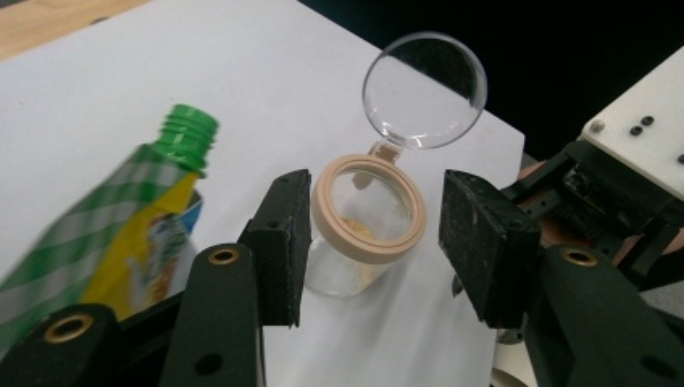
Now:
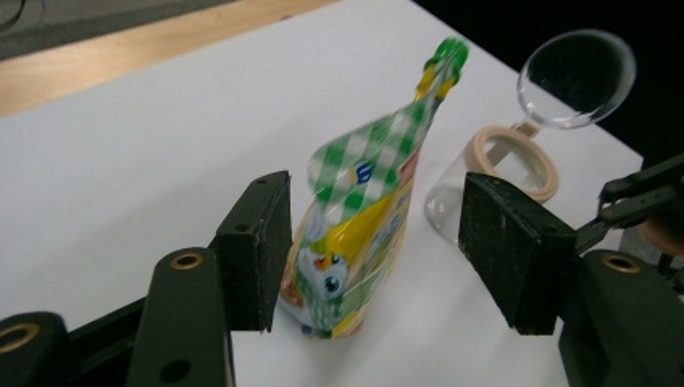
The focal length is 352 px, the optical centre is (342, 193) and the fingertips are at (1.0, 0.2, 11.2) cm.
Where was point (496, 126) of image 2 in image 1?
[351, 155]
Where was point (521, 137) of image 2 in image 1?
[382, 164]
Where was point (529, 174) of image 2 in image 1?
[399, 204]
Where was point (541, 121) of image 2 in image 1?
[400, 141]
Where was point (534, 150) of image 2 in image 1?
[399, 178]
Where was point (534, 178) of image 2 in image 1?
[403, 209]
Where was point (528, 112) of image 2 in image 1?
[383, 133]
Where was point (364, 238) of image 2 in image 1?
out of view
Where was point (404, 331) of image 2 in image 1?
out of view
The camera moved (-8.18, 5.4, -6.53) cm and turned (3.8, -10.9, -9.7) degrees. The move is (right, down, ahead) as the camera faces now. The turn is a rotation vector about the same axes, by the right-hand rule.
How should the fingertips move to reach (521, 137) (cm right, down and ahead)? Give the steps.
Same point in image 1: (382, 164)
Lens distortion: small
Corrected for the turn = (382, 164) rotated by (-3.8, 10.9, 9.7) degrees = (454, 200)
Parallax in x = 454 − 521 = -67 px
Pixels from centre = 454 − 342 = 112 px
Depth = (focal length × move right − pixels from centre × move ahead) / parallax = (352 × (-8.18) − 112 × (-6.53)) / (-67) = (-2879.36 − (-731.36)) / (-67) = -2148 / (-67) = 32.1 cm
Right of the camera ≈ 16.5 cm
Down from the camera ≈ -5.1 cm
From the fingertips = (right, down, depth) − fingertips = (16.5, -5.1, 32.1) − (1.0, 0.2, 11.2) = (15.5, -5.3, 20.9) cm
Between the fingers? no
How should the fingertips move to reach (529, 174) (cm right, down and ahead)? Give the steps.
Same point in image 1: (399, 204)
Lens distortion: small
Corrected for the turn = (399, 204) rotated by (-3.8, 10.9, 9.7) degrees = (466, 244)
Parallax in y = 244 − 174 = 70 px
Pixels from centre = 244 − 193 = 51 px
Depth = (focal length × move down − pixels from centre × move ahead) / parallax = (352 × 5.4 − 51 × (-6.53)) / 70 = (1900.8 − (-333.03)) / 70 = 2233.83 / 70 = 31.9 cm
Right of the camera ≈ 17.2 cm
Down from the camera ≈ -1.7 cm
From the fingertips = (right, down, depth) − fingertips = (17.2, -1.7, 31.9) − (1.0, 0.2, 11.2) = (16.2, -1.9, 20.7) cm
Between the fingers? no
